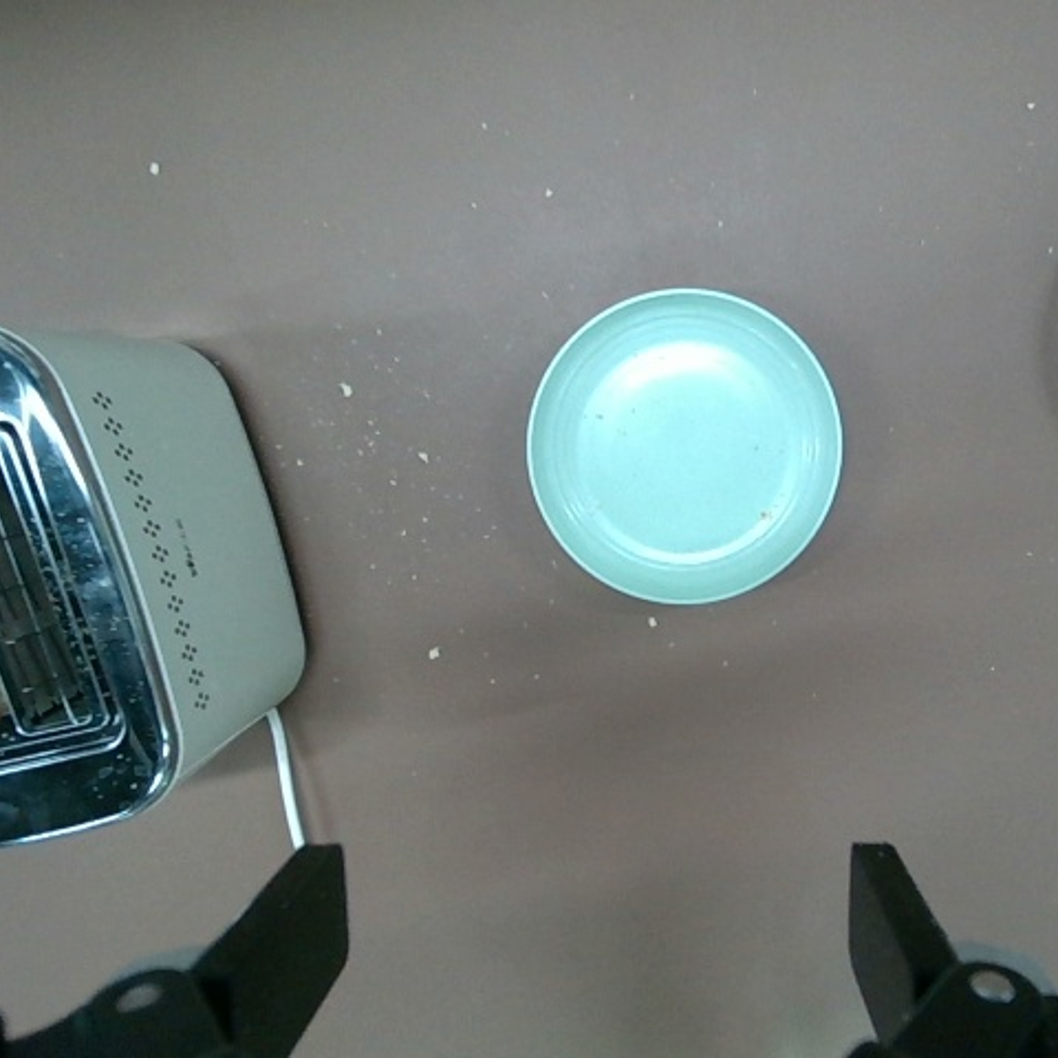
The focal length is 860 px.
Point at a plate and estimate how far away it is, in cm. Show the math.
Pixel: (684, 439)
Opposite edges: (527, 446), (840, 446)
Span in pixels = 840 - 527 = 313 px
Real span ≈ 19.8 cm
Depth = focal length * real span / span in pixels = 860 * 19.8 / 313 = 54.4 cm
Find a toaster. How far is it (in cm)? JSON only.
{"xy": [122, 618], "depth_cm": 39.9}
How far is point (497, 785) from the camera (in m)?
0.603
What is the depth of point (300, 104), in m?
0.525
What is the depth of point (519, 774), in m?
0.602
